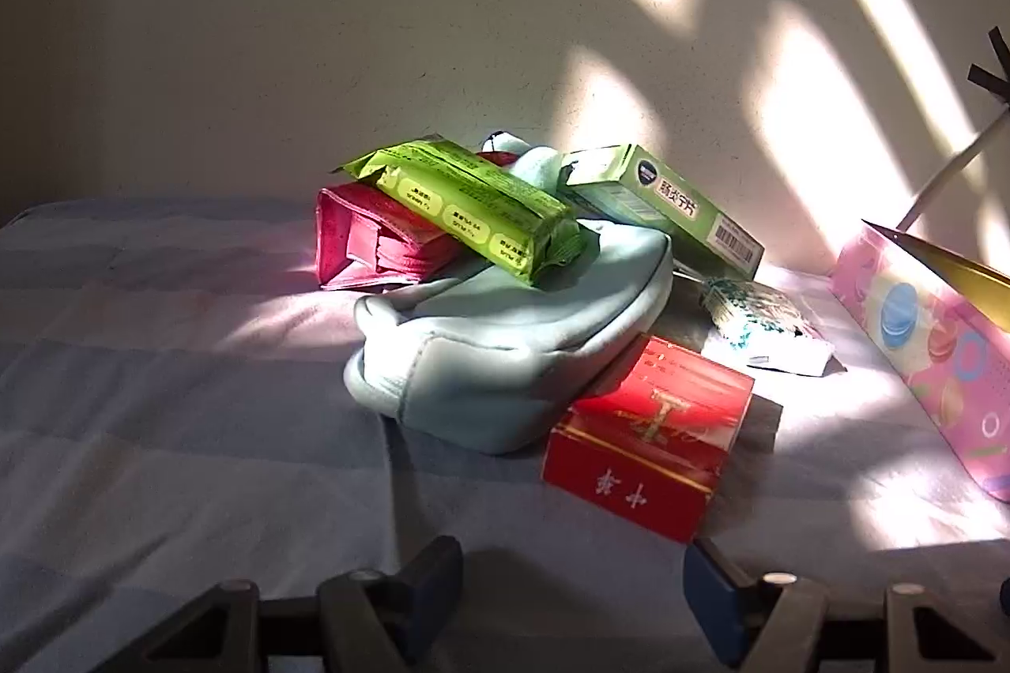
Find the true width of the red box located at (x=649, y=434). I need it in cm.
Approximately 5.4 cm
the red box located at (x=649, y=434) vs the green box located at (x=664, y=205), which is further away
The green box
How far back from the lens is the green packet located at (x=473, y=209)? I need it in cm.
Approximately 27.2 cm
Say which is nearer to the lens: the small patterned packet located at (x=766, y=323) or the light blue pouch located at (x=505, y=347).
The light blue pouch
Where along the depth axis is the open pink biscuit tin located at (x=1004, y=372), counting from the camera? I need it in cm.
Approximately 24.3 cm
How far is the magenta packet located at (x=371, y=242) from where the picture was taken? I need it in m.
Approximately 0.274 m
